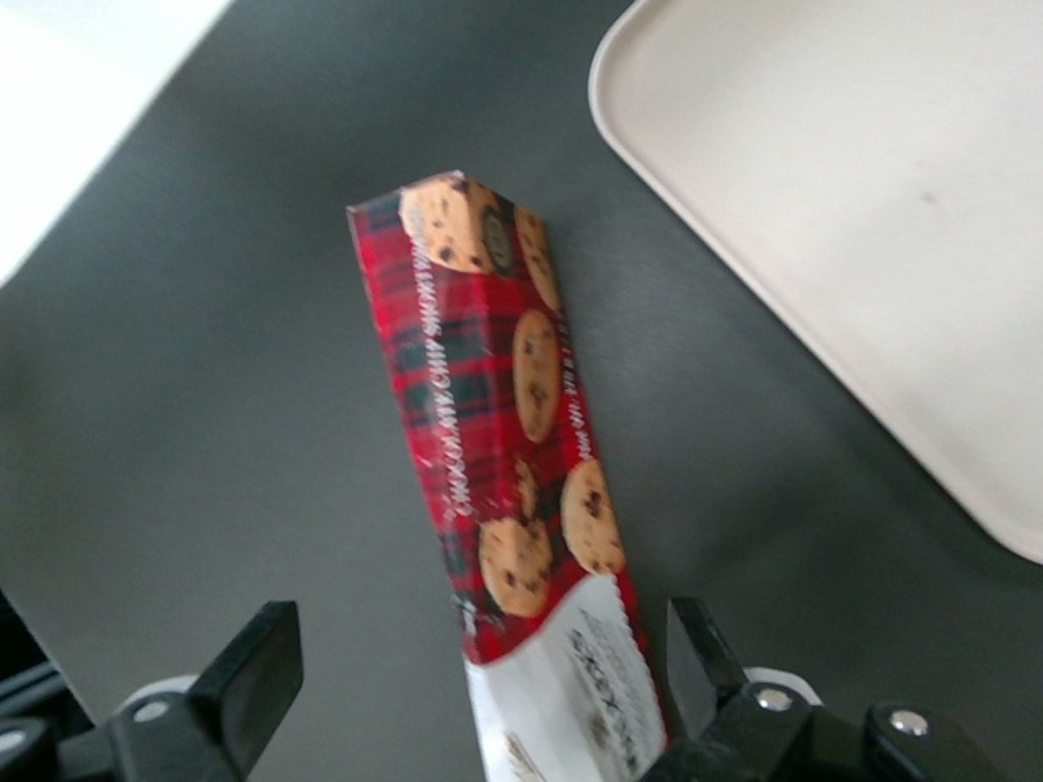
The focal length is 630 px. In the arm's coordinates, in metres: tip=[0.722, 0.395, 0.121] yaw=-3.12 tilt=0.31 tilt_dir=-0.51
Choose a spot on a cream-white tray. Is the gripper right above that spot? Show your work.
Cream-white tray: pixel (848, 180)
Spot straight below the gripper: (515, 566)
Error right in the picture ≈ 0.110 m
Error up in the picture ≈ 0.133 m
Picture right, in the arm's axes = (cos(yaw), sin(yaw)) = (cos(-3.12), sin(-3.12)) = (-1.000, -0.022)
Picture up, in the arm's axes = (-sin(yaw), cos(yaw)) = (0.022, -1.000)
Move = error right * picture right + error up * picture up = 0.110 * (-1.000, -0.022) + 0.133 * (0.022, -1.000) = (-0.107, -0.135) m
Target = tip + move = (0.722, 0.395) + (-0.107, -0.135) = (0.615, 0.260) m
Distance to move = sqrt((-0.107)^2 + (-0.135)^2) = 0.172 m
Lined up (within 0.02 m)? 0.172 >= 0.02, so no
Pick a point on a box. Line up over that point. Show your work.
Box: pixel (491, 409)
Spot straight below the gripper: (515, 566)
Error right in the picture ≈ -0.007 m
Error up in the picture ≈ 0.049 m
Picture right, in the arm's axes = (cos(yaw), sin(yaw)) = (cos(-3.12), sin(-3.12)) = (-1.000, -0.022)
Picture up, in the arm's axes = (-sin(yaw), cos(yaw)) = (0.022, -1.000)
Move = error right * picture right + error up * picture up = -0.007 * (-1.000, -0.022) + 0.049 * (0.022, -1.000) = (0.008, -0.049) m
Target = tip + move = (0.722, 0.395) + (0.008, -0.049) = (0.730, 0.346) m
Distance to move = sqrt(0.008^2 + (-0.049)^2) = 0.050 m
Already lined up (within 0.02 m)? 0.050 >= 0.02, so no
